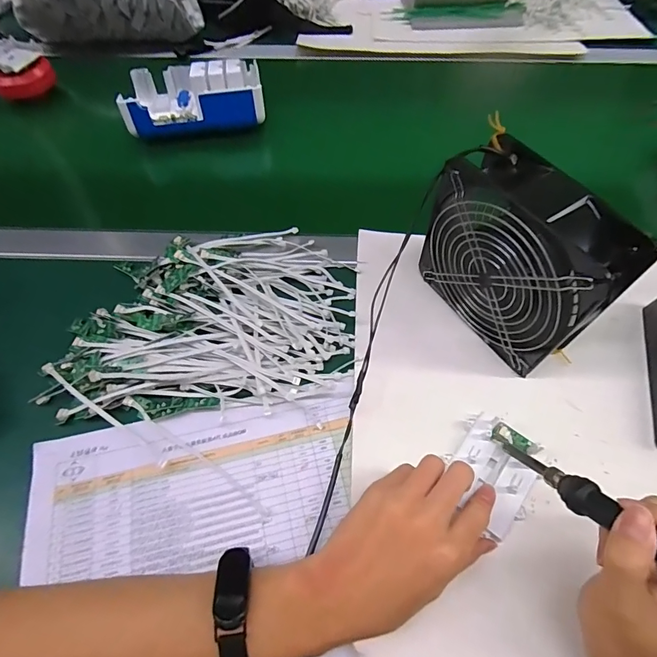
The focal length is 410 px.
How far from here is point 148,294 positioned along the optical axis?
404 mm

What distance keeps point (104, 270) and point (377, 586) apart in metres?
0.448

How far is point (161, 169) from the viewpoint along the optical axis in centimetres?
55.8

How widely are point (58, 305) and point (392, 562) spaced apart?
0.435m

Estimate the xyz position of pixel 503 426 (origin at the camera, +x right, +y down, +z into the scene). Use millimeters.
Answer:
(143, 81, 335)

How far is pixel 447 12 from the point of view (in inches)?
27.98

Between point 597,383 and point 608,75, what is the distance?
1.873 ft

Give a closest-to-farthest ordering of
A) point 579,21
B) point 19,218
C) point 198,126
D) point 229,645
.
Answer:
point 229,645 < point 198,126 < point 579,21 < point 19,218

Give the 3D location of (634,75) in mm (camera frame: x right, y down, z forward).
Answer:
(499, -413, 667)

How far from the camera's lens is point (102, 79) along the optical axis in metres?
0.632

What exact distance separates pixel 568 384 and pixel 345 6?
0.751 meters

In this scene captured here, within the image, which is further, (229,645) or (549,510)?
(549,510)

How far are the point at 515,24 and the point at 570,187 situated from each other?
0.608 meters

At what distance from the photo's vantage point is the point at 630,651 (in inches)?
8.73

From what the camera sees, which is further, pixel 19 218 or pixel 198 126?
pixel 19 218

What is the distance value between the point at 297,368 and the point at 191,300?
4.94 inches

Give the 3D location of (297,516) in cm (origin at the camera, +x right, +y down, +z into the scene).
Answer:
(-2.4, 14.5, 31.5)

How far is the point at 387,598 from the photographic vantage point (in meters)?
0.245

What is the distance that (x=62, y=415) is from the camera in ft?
1.144

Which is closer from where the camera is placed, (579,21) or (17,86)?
(17,86)

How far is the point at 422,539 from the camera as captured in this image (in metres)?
0.251

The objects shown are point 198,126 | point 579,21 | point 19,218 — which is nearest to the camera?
point 198,126

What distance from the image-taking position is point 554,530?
312 millimetres
